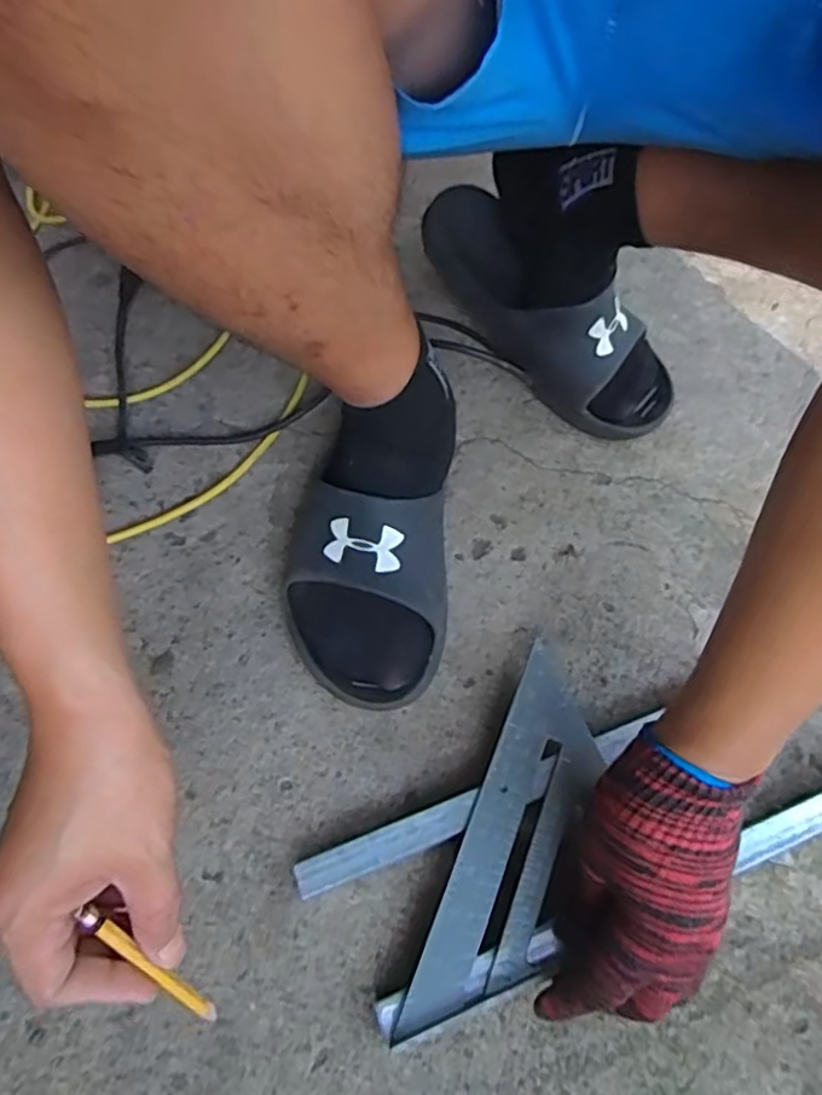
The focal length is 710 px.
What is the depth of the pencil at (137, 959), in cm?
32.6
